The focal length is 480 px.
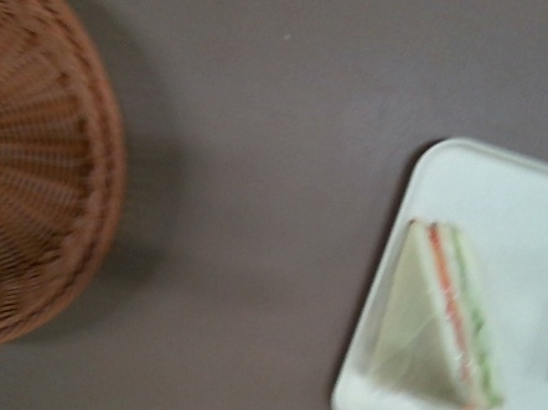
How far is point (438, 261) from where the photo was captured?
15.69 inches

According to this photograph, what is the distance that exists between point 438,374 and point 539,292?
118 millimetres

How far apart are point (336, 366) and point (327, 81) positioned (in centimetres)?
24.0

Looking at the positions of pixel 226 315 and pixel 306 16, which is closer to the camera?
pixel 306 16

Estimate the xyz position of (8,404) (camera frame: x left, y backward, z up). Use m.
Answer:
(0.236, -0.409, -0.177)

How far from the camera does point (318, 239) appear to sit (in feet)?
1.304

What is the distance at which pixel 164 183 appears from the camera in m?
0.384

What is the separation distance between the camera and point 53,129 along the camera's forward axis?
1.181 feet

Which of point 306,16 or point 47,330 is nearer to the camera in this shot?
point 306,16

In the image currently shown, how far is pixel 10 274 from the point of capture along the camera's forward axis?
0.372m

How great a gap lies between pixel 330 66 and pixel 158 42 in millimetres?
131

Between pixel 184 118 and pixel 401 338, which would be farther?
pixel 401 338

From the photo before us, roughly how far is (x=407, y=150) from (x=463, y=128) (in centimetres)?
4.7

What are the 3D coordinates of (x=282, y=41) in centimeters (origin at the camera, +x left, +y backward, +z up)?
(-0.6, -37.2, 12.2)

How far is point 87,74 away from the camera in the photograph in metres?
0.315

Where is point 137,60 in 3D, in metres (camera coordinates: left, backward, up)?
(0.103, -0.369, 0.108)

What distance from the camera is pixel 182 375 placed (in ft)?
1.349

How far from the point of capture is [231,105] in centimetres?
37.8

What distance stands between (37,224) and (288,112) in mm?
214

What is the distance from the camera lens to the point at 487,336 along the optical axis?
0.415 meters

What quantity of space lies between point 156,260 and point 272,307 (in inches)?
4.11
